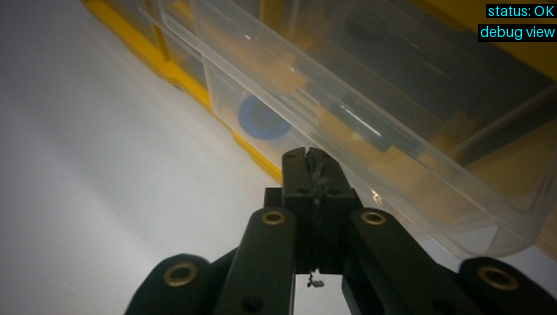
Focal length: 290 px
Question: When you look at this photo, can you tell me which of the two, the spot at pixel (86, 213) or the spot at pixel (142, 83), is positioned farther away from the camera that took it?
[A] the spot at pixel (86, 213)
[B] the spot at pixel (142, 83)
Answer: B

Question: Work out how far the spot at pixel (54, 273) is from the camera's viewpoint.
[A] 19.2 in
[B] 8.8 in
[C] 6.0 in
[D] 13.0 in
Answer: B

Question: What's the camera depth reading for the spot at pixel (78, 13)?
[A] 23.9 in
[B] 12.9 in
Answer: B

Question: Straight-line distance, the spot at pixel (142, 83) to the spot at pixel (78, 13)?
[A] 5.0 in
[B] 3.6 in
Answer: A

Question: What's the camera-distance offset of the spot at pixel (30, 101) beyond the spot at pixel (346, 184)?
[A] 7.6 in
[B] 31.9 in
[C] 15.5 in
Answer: A

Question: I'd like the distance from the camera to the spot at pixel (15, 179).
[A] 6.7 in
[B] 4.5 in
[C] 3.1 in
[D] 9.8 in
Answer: D

